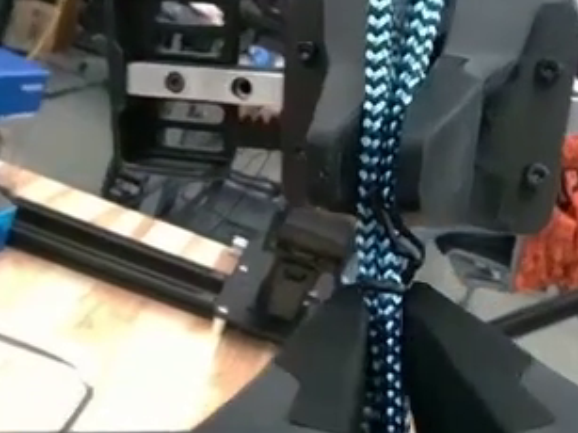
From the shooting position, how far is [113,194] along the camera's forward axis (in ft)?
8.592

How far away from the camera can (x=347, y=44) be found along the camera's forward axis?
0.465 ft

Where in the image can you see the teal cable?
(386,85)

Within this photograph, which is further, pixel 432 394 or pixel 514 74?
pixel 514 74

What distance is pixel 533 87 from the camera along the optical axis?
142mm

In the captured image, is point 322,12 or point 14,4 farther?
point 14,4

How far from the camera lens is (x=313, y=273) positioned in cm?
61.4

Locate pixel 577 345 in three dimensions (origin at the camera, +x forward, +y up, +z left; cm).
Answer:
(312.4, -67.9, -151.8)

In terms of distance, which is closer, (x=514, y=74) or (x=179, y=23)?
(x=514, y=74)

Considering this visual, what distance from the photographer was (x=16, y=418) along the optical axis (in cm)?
42.6

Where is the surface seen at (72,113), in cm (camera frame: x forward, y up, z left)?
(364.1, 60.4, 126.5)

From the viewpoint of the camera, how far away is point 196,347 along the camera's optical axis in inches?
22.77

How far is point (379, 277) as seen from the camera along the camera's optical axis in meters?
0.096

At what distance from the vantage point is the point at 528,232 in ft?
0.497

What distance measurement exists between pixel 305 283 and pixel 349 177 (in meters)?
0.519

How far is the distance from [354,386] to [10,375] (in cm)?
45.8

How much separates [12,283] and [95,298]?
0.241 feet

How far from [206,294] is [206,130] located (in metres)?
0.467
